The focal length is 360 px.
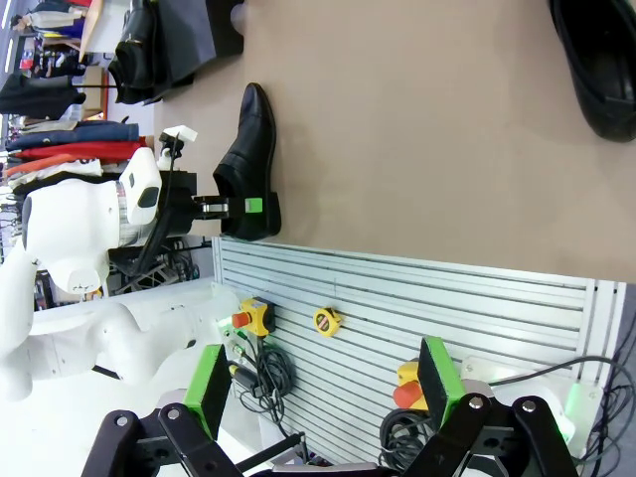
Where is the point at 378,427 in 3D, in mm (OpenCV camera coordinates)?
(132, 398, 713)

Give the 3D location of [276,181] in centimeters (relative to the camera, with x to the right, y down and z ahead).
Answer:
(-7.0, -10.9, 61.0)

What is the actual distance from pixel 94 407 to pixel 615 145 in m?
1.888

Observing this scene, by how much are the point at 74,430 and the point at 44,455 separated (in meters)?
0.215

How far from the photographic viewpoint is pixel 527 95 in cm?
30.6

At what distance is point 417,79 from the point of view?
1.291 feet

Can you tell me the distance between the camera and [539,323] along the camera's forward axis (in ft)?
1.474

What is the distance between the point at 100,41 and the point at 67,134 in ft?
6.929

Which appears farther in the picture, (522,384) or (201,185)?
(201,185)

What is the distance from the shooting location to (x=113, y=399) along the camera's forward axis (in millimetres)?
1398

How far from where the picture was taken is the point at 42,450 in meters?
1.080

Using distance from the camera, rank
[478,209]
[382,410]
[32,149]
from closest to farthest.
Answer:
[478,209]
[382,410]
[32,149]

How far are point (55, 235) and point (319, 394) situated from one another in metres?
0.695

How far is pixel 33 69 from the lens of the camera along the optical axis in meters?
3.545

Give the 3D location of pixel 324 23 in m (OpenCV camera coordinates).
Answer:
(0.010, -0.336, 0.478)

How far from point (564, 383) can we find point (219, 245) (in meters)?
0.957

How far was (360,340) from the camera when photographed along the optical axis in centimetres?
71.5

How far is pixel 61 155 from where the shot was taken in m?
1.353

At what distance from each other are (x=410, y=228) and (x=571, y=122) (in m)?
0.231

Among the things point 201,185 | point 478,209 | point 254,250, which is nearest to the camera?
point 478,209

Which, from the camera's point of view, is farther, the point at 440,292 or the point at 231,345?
the point at 231,345

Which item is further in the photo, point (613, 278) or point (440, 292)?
point (440, 292)

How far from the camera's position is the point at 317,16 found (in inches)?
19.12
